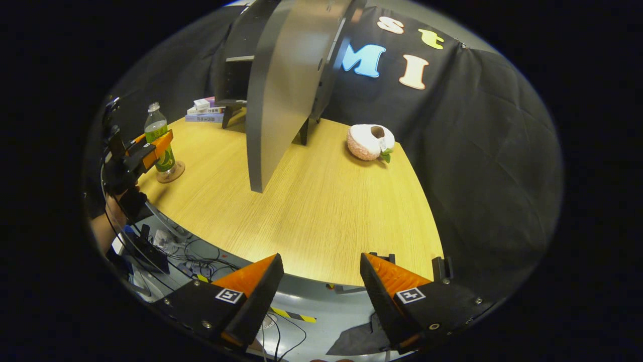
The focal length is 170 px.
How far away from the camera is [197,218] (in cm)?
22.9

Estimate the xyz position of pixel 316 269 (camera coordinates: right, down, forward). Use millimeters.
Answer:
(-9, 154, 224)

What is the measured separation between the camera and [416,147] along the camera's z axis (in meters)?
0.88

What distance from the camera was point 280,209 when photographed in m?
0.30

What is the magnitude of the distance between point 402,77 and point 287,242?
3.434 ft

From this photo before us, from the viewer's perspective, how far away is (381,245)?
0.930 feet

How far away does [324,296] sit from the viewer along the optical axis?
2.591ft

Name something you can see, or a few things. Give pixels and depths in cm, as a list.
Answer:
- door [286,85]: 12.8 cm
- counter [311,201]: 33.7 cm

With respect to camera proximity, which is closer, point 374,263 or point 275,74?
point 275,74

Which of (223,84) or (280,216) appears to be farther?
(223,84)

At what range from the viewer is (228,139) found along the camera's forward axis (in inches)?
17.40

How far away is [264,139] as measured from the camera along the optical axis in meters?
0.13

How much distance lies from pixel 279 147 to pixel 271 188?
169 millimetres

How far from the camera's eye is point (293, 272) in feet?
0.70

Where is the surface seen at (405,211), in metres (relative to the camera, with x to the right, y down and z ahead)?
(0.217, 0.079, 0.375)

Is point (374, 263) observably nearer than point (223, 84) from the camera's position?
Yes

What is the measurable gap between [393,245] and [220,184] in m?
0.40

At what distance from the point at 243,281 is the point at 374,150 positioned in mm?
481
